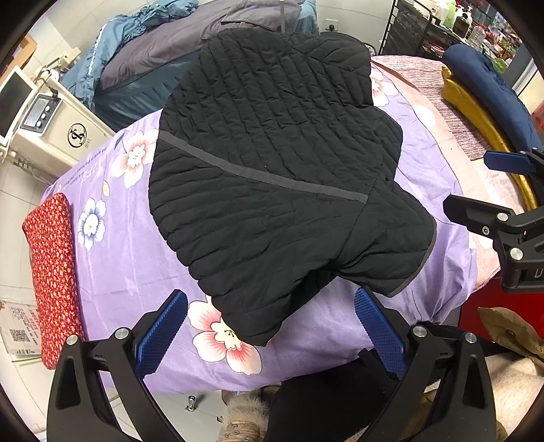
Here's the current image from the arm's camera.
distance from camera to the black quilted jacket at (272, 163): 27.2 centimetres.
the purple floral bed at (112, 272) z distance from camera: 36.3 centimetres.
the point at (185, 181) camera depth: 26.3 centimetres.
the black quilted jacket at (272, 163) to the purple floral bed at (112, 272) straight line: 41.5 centimetres.
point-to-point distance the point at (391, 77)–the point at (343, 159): 42.2 centimetres.
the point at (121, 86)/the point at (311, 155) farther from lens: The point at (121, 86).
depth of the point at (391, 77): 39.2 centimetres.
